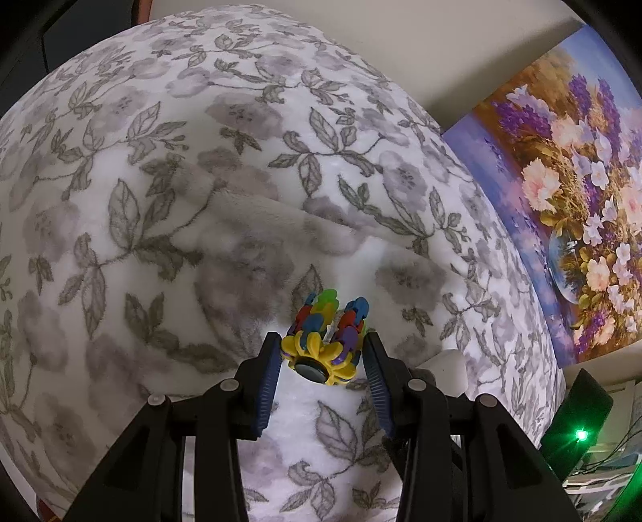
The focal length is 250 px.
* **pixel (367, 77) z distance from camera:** 26.8 cm
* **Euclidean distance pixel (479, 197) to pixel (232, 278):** 34.1 cm
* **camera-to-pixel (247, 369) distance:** 8.6 cm
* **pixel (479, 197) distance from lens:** 29.1 cm
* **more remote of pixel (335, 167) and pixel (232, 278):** Pixel (335, 167)
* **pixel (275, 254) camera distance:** 15.7 cm
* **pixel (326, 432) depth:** 14.3 cm
